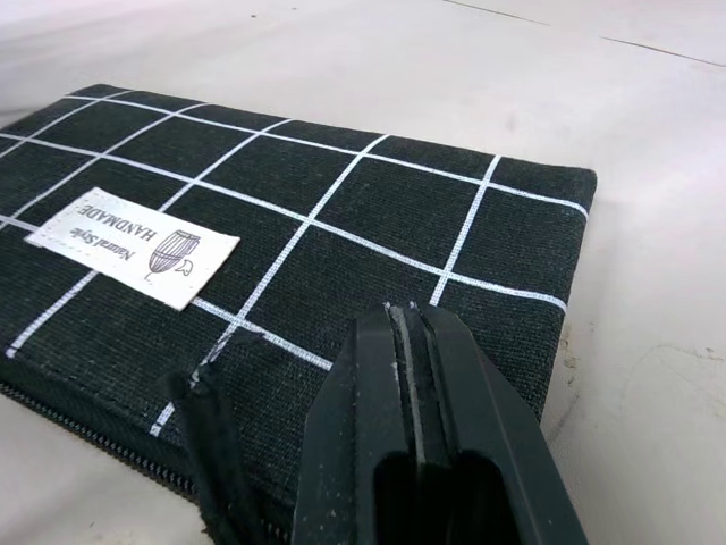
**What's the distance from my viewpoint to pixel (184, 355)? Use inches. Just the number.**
3.7

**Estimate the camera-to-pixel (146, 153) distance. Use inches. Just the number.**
6.0

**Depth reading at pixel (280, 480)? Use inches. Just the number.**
3.0

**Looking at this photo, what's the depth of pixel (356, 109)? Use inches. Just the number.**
7.5

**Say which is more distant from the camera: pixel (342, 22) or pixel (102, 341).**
pixel (342, 22)

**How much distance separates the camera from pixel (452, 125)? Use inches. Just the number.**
7.0

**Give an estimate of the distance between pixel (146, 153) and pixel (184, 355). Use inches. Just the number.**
3.5

